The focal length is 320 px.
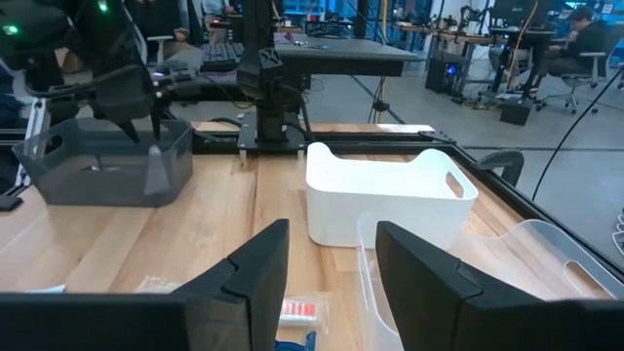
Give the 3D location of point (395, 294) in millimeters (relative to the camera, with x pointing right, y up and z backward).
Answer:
(24, -33, -88)

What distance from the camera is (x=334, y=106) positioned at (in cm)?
341.4

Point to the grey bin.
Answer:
(108, 161)

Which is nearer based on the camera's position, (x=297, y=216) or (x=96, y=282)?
(x=96, y=282)

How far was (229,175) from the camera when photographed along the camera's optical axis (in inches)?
20.72

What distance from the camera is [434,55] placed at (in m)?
4.215

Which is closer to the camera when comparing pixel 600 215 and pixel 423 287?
pixel 423 287

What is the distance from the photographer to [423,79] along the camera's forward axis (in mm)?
5046

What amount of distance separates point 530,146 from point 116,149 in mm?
3388

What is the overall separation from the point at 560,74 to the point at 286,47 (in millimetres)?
4086

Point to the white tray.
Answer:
(390, 190)

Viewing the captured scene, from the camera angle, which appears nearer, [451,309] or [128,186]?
[451,309]

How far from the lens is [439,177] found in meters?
0.441

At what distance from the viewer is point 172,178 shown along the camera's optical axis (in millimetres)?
432

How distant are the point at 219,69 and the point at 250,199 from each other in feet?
1.908

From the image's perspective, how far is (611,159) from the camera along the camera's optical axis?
2790 mm

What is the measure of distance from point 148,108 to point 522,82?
437.9 centimetres

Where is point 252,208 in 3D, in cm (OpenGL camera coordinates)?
(-8.0, -4.3, -44.6)

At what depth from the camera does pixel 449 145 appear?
63.7 centimetres
